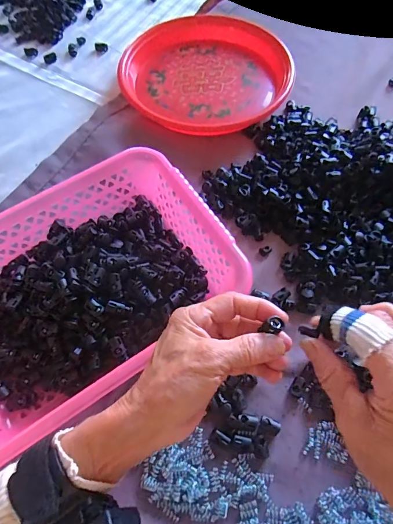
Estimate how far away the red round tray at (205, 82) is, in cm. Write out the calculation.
Edge pixels: (116, 75), (294, 75)
Actual size ~ 27.7 cm
Apparent size = 294 - 116 = 178 px
Focal length ~ 340 px
Distance = focal length * actual size / apparent size = 340 * 27.7 / 178 = 52.9 cm
